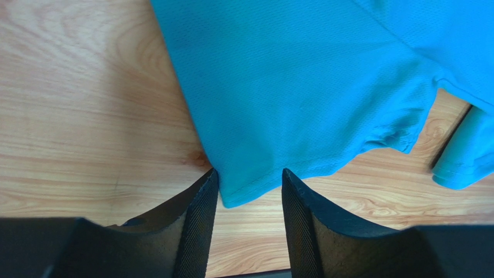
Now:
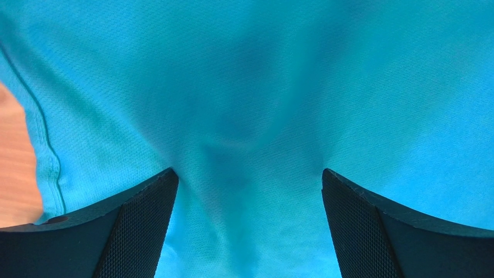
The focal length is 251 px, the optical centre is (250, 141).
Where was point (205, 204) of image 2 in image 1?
out of view
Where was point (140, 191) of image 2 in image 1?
on the gripper
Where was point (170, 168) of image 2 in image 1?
on the gripper
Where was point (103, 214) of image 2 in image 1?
on the gripper
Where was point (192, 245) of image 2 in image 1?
out of view
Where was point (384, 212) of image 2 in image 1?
on the gripper
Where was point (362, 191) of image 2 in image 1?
on the gripper
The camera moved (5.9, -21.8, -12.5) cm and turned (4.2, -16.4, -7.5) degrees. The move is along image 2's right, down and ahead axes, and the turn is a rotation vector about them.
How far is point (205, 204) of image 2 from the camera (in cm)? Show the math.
In image 1: out of view, so can't triangulate
Estimated depth ≈ 16.2 cm
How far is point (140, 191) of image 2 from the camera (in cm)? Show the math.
In image 1: it moves with the camera, so can't triangulate
Estimated depth ≈ 10.3 cm
